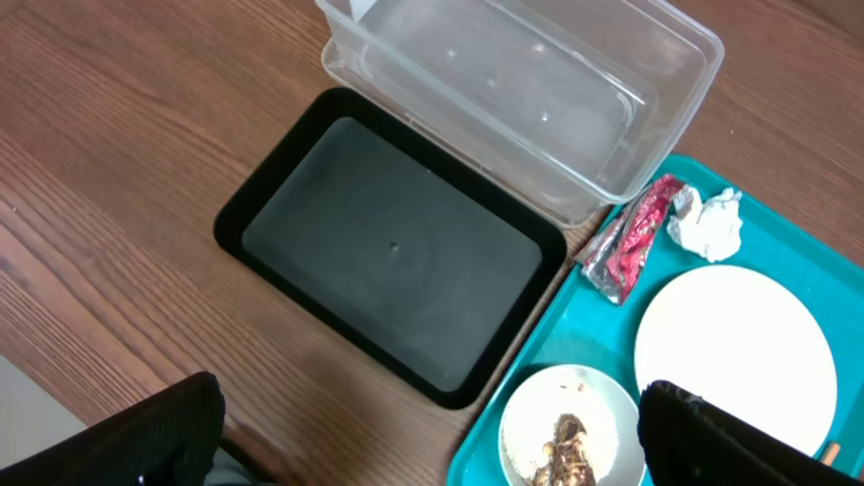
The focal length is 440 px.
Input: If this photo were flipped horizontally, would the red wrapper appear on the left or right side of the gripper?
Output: left
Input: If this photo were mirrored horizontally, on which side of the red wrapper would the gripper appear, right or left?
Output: right
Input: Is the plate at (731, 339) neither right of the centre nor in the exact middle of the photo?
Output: no
